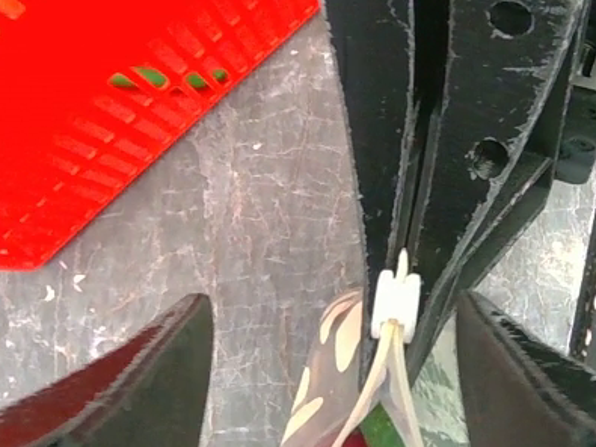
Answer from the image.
- camera to the spot at [406, 114] distance pls
In metres, please. Number only.
= 0.138
- The spot at [109, 14] vs the spot at [263, 364], which is nearer the lens?
= spot at [109, 14]
- I'm trying to tell which is farther from the camera, the spot at [150, 68] or the spot at [500, 107].
= spot at [150, 68]
- how far away is the spot at [282, 177] from the spot at [406, 114]
In metres, please. Number only.
= 0.305
- Find the distance between the spot at [543, 355] and the camera. In metres, please. Number only.
= 0.102
- How far is the spot at [282, 177] from me, looking through this camera? In metres, please. Number only.
= 0.441
